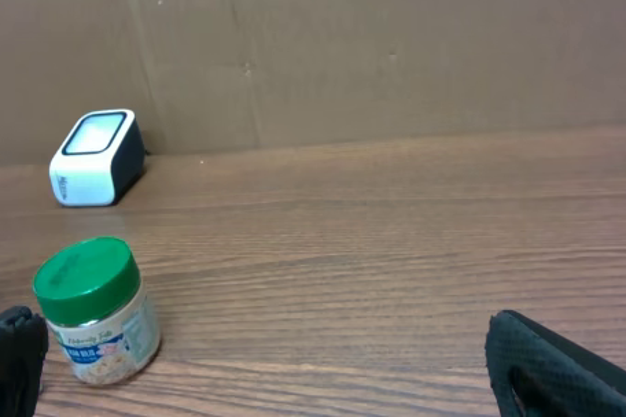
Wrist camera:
Input: By how much, and which way, is the jar off to the side of the gripper?
Output: Left: 11.4 centimeters
Input: How far past the fingertips, in the pointing direction, is the jar?
Output: 14.7 centimeters
